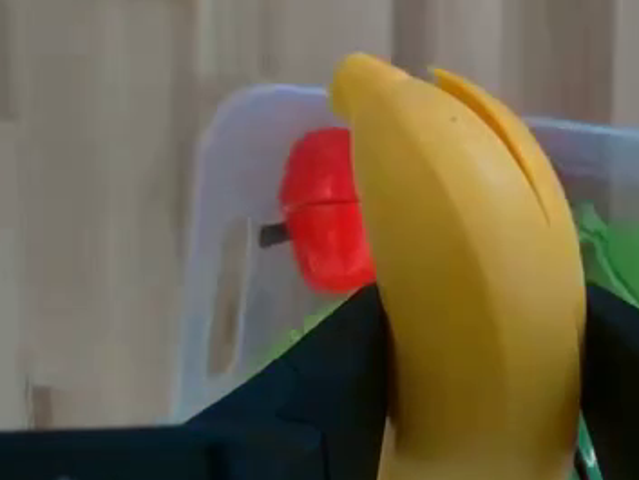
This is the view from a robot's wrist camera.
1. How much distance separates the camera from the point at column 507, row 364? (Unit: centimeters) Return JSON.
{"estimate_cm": 7.8}
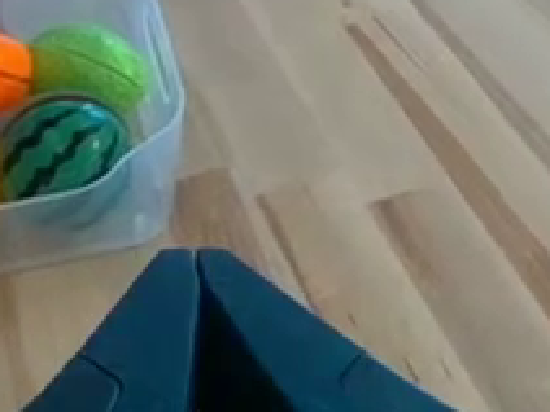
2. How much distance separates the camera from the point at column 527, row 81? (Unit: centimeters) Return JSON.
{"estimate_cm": 46.0}
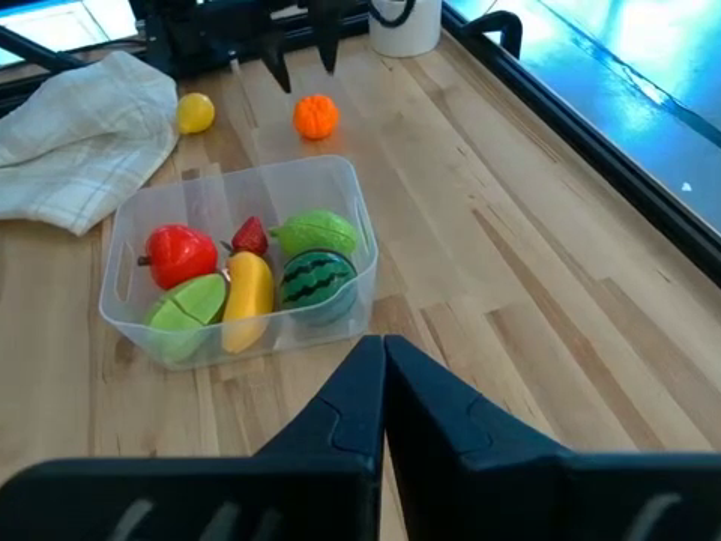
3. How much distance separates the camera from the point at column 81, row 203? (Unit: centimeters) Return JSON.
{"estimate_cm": 47.8}
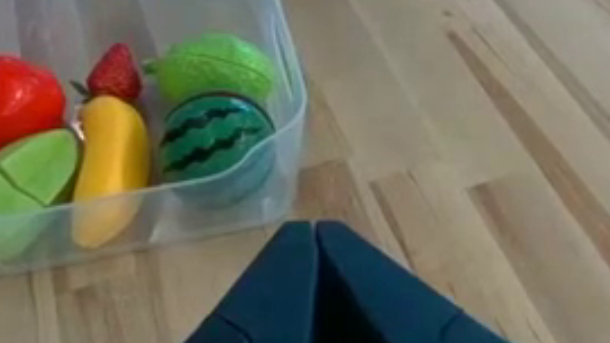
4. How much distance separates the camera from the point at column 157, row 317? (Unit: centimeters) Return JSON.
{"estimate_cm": 36.3}
